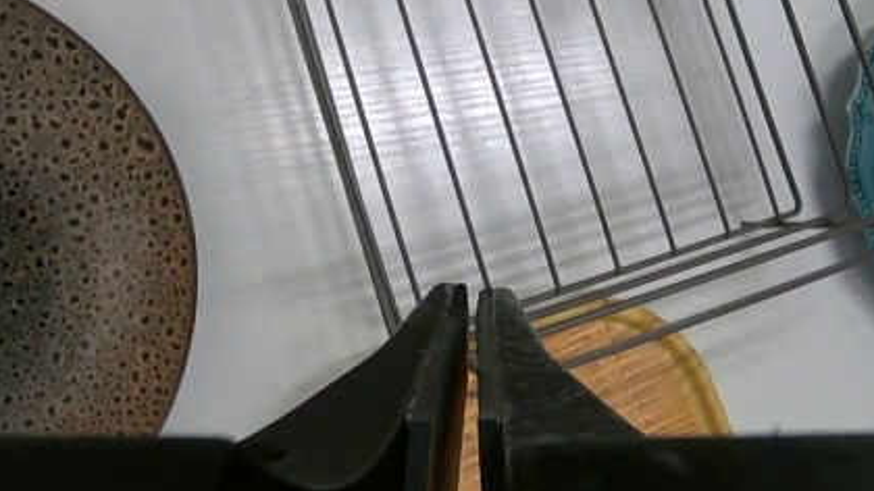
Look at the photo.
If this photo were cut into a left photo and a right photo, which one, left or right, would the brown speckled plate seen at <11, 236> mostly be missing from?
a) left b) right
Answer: b
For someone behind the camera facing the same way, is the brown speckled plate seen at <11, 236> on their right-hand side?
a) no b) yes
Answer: a
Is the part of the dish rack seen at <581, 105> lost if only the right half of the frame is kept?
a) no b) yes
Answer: a
